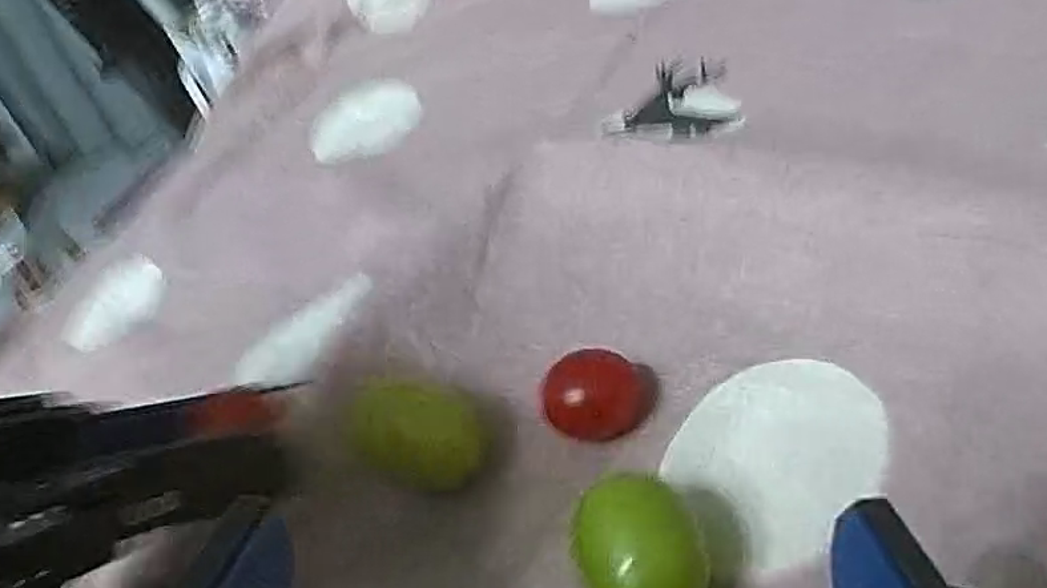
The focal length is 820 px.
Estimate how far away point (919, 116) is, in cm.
30.7
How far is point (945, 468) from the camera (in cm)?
18.9
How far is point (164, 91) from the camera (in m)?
1.327
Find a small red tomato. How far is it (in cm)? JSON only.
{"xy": [598, 397], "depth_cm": 24.0}
